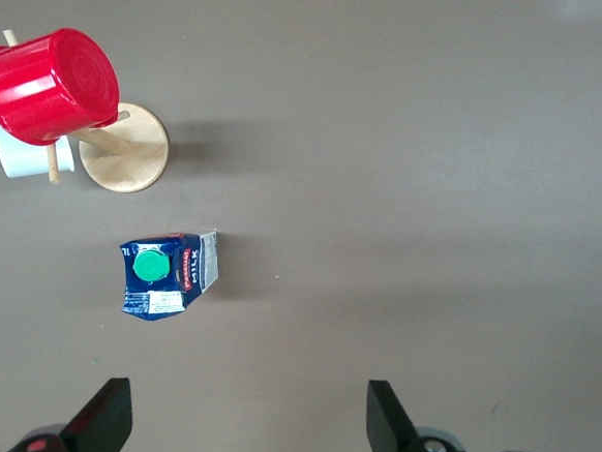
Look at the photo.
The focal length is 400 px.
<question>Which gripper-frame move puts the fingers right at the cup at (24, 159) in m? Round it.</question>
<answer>left by 0.25 meters, up by 0.14 meters and forward by 0.26 meters</answer>
